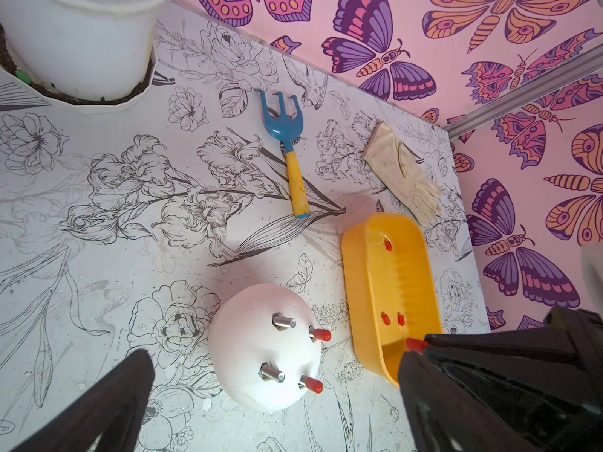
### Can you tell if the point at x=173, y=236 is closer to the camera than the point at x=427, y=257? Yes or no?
yes

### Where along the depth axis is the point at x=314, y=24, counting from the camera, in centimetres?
About 46.6 cm from the camera.

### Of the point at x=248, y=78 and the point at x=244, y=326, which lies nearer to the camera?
The point at x=244, y=326.

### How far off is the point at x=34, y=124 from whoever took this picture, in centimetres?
I'd estimate 24.0 cm.

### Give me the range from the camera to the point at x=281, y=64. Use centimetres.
Estimated at 46.8 cm.

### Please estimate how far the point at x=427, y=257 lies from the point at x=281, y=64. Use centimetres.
About 42.9 cm apart.

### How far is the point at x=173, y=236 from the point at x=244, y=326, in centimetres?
Roughly 14.5 cm in a straight line.

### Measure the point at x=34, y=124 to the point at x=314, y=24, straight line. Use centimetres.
Just about 45.3 cm.

